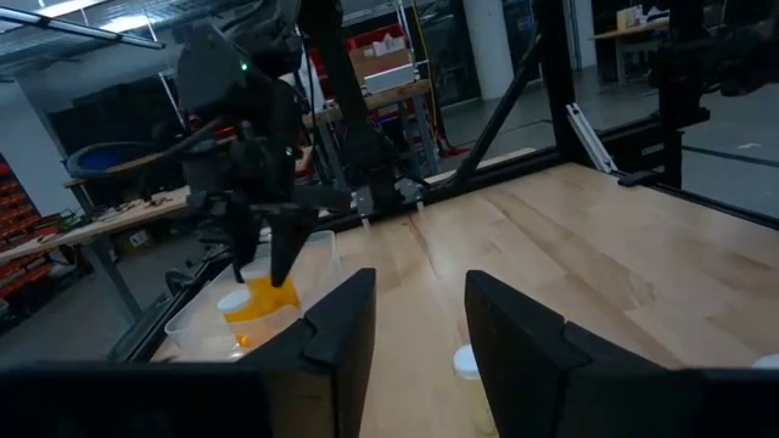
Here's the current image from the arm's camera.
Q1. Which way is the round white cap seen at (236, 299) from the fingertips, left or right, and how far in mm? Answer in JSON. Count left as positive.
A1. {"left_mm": 184}

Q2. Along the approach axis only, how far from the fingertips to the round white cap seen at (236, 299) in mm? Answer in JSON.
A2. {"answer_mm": 283}

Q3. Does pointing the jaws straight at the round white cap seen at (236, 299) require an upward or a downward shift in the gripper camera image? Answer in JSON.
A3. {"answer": "down"}

